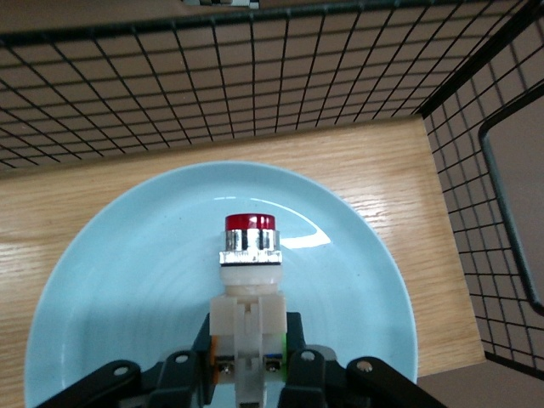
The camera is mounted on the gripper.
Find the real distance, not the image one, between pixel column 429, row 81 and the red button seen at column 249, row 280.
5.6 inches
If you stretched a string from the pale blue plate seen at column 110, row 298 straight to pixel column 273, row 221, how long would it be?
3.9 inches
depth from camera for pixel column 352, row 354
7.0 inches
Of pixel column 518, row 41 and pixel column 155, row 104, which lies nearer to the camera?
pixel column 155, row 104
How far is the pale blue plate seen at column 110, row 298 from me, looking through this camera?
6.8 inches
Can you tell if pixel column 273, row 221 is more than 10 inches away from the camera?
no
